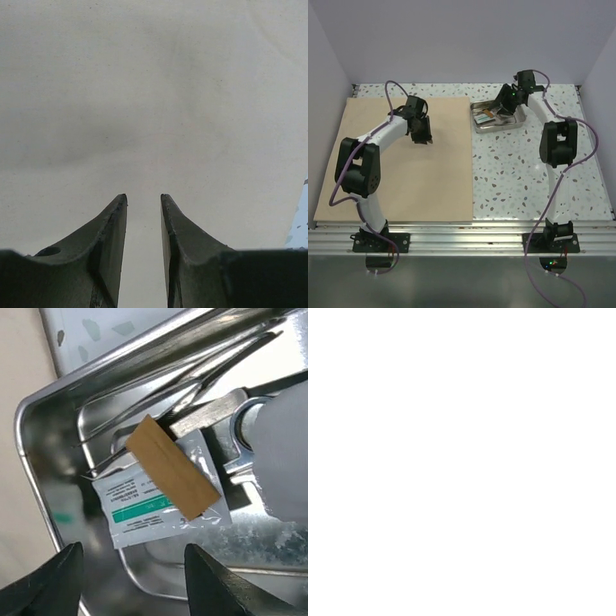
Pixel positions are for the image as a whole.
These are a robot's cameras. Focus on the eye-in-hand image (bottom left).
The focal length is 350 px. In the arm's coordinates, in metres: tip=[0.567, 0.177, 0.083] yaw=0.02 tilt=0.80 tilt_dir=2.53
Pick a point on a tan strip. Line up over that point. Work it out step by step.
Tan strip: at (171, 467)
Spot straight below the gripper: (196, 511)
Error right in the image ≈ -0.017 m
Error up in the image ≈ 0.020 m
Image right, in the arm's axes = (cos(yaw), sin(yaw)) = (cos(0.02), sin(0.02)) = (1.000, 0.020)
Image up, in the arm's axes = (-sin(yaw), cos(yaw)) = (-0.020, 1.000)
Move = error right · image right + error up · image up = -0.017 · (1.000, 0.020) + 0.020 · (-0.020, 1.000) = (-0.017, 0.020) m
New position = tip + move = (0.567, 0.177) + (-0.017, 0.020) = (0.550, 0.197) m
Length of the move = √((-0.017)² + 0.020²) = 0.026 m
Lined up before the move (within 0.02 m)? 0.026 ≥ 0.02, so no
